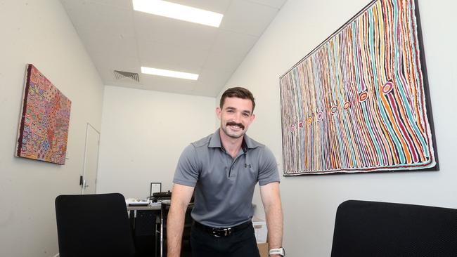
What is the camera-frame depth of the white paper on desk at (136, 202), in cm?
290.8
